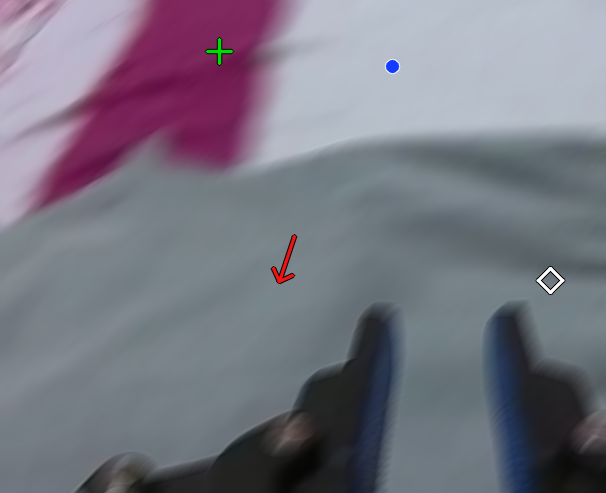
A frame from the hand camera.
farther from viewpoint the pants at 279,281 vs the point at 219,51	the point at 219,51
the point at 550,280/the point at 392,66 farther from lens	the point at 392,66
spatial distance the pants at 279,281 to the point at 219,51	0.246 m
